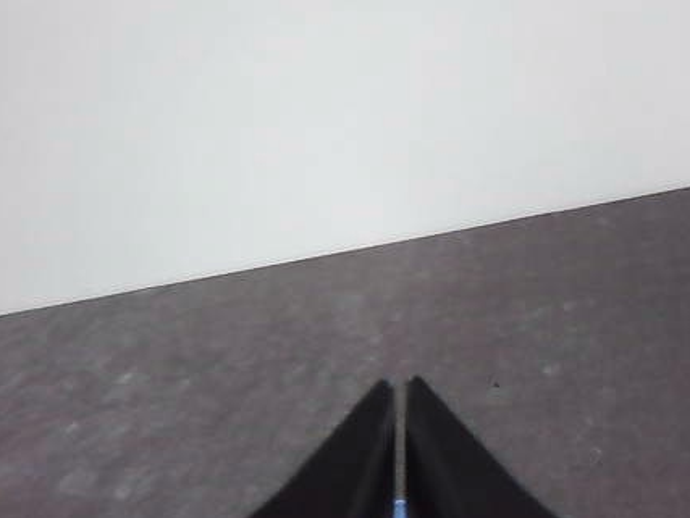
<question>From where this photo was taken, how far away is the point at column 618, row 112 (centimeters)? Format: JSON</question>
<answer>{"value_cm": 70.5}</answer>
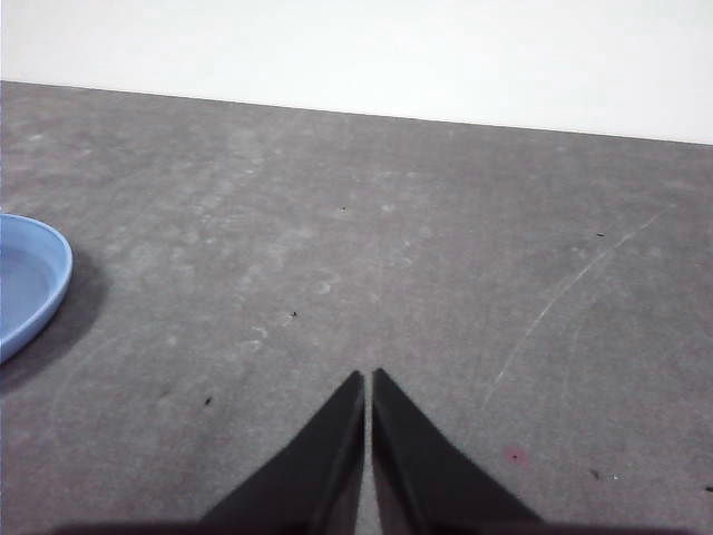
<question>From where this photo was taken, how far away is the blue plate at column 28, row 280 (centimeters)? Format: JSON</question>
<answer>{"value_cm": 33.8}</answer>
